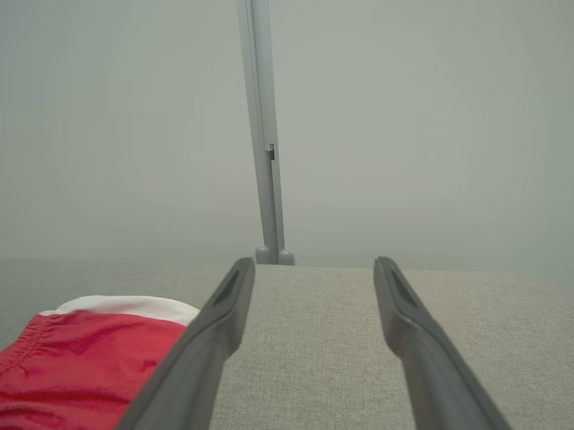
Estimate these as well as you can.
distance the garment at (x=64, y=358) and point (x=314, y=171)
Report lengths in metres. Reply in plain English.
About 0.541 meters, straight-line.
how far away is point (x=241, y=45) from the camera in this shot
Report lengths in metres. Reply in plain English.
I'd estimate 0.623 meters.
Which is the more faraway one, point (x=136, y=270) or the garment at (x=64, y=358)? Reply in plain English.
Point (x=136, y=270) is farther.
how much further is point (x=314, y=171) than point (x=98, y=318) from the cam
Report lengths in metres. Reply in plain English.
Just about 0.415 meters.
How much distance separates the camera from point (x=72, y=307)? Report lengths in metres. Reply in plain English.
Estimated at 0.258 meters.
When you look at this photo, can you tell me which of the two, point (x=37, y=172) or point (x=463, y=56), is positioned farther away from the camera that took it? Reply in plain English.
I'd go with point (x=37, y=172).
